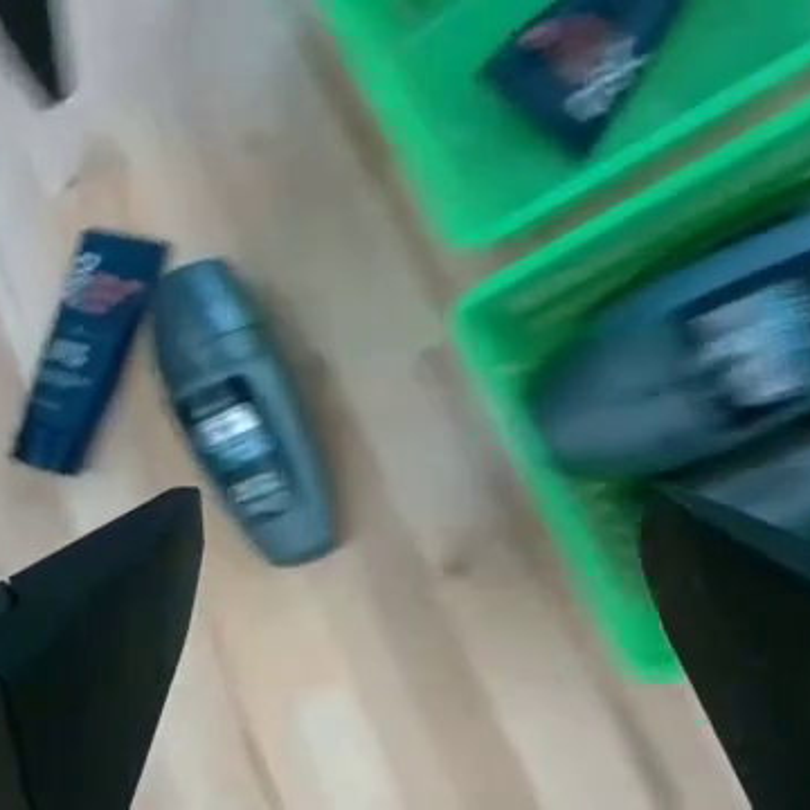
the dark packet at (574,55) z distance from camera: 23.4 cm
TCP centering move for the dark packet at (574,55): 5.5 cm to the right; 7.8 cm up
